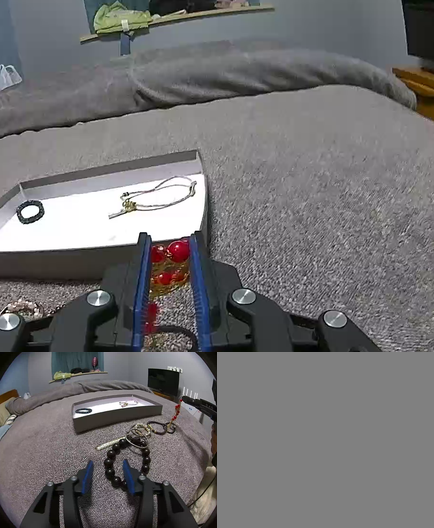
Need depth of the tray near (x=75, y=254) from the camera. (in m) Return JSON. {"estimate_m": 0.22}
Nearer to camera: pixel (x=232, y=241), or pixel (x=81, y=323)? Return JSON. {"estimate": "pixel (x=81, y=323)"}
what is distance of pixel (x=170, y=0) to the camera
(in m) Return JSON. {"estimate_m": 2.15}
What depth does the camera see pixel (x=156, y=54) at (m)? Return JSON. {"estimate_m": 1.28}
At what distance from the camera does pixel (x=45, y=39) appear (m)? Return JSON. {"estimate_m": 2.08}
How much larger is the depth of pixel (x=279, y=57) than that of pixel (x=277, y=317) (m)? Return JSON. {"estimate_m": 0.72}
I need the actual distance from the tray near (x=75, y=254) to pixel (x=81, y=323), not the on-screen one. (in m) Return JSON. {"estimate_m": 0.18}
